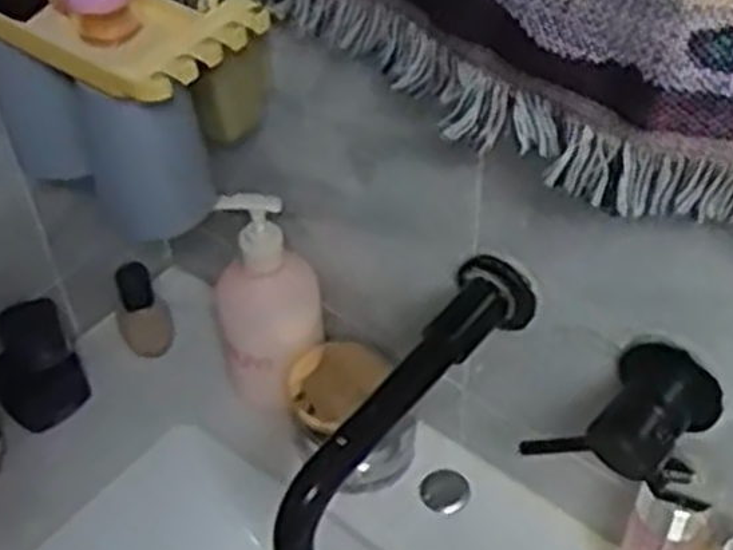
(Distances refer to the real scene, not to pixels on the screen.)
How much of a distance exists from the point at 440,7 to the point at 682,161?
0.125 meters

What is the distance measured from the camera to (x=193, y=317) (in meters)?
0.771

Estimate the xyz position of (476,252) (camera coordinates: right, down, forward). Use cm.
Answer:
(6.3, -1.3, 59.8)

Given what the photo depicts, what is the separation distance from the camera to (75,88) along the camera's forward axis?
51.4 cm

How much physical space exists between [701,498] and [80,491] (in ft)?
1.267

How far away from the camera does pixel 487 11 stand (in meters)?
0.429

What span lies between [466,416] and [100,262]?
0.860 feet

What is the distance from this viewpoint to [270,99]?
583 millimetres

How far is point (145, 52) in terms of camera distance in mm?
492

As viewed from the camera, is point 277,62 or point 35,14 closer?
point 35,14

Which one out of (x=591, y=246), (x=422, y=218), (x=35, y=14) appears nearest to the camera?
(x=35, y=14)

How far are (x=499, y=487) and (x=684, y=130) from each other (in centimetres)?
36.4

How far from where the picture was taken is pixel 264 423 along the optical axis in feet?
2.375

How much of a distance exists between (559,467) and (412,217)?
195 millimetres

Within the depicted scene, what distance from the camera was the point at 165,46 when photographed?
0.495 meters

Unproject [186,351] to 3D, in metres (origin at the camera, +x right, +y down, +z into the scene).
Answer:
(-0.128, 0.055, 0.756)

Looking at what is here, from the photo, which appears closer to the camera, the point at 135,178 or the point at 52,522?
the point at 135,178

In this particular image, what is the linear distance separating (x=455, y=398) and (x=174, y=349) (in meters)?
0.204

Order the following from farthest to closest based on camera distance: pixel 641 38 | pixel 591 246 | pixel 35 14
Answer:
pixel 591 246
pixel 35 14
pixel 641 38

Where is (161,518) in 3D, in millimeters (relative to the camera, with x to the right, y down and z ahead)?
(-136, 161, 697)

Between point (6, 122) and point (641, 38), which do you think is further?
point (6, 122)

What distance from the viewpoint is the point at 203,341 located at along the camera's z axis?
75.8 centimetres

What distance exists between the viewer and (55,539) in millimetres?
664
